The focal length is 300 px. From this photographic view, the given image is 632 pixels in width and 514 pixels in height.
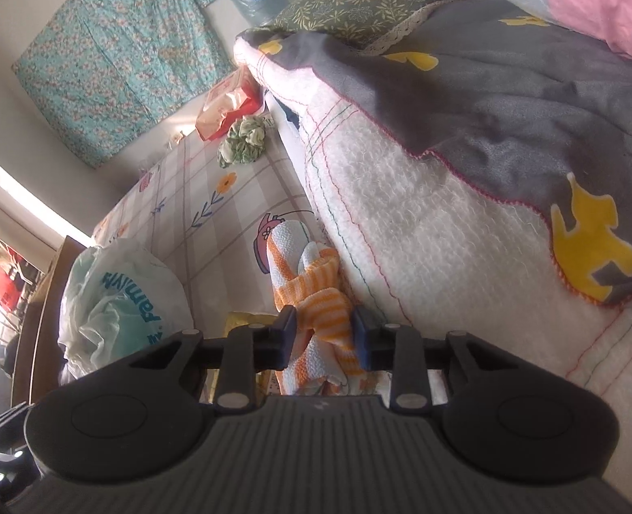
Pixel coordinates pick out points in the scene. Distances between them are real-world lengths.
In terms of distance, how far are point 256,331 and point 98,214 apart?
203.8 centimetres

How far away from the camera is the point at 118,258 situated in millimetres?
292

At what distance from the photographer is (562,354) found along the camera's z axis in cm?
8.8

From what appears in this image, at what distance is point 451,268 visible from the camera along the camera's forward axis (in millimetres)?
130

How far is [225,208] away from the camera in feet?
1.118

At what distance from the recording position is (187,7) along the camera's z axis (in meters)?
1.174

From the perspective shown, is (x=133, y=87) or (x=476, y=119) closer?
(x=476, y=119)

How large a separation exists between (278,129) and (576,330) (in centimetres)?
35.6

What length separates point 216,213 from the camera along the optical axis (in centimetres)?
34.8

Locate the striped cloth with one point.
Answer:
(308, 278)

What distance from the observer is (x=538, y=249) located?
4.36 inches

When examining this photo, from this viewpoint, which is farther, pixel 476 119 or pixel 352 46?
pixel 352 46

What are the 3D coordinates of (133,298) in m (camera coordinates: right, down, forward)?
(-0.169, 0.040, 0.243)

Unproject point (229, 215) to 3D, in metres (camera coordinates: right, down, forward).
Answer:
(-0.098, -0.046, 0.330)

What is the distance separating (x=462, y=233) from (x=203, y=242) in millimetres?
284

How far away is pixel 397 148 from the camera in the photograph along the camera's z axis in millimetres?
174

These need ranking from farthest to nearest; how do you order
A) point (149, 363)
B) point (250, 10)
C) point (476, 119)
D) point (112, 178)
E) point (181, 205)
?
1. point (112, 178)
2. point (250, 10)
3. point (181, 205)
4. point (476, 119)
5. point (149, 363)

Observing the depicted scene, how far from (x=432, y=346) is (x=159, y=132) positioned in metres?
2.125
